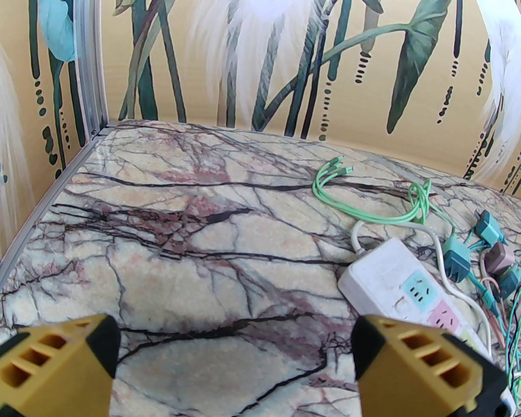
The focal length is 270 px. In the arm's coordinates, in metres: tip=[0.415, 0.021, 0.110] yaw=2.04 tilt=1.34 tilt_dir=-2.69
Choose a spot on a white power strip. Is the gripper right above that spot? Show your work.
White power strip: pixel (390, 281)
Spot straight below the gripper: (217, 378)
Gap right in the picture: about 0.142 m
Gap up in the picture: about 0.057 m
Picture right, in the arm's axes = (cos(yaw), sin(yaw)) = (cos(2.04), sin(2.04)) = (-0.452, 0.892)
Picture up, in the arm's axes = (-sin(yaw), cos(yaw)) = (-0.892, -0.452)
Move = gap right * picture right + gap up * picture up = 0.142 * (-0.452, 0.892) + 0.057 * (-0.892, -0.452) = (-0.115, 0.101) m
Target = tip + move = (0.415, 0.021) + (-0.115, 0.101) = (0.300, 0.122) m
Distance to move = sqrt((-0.115)^2 + 0.101^2) = 0.153 m
Lined up (within 0.02 m)? 0.153 >= 0.02, so no
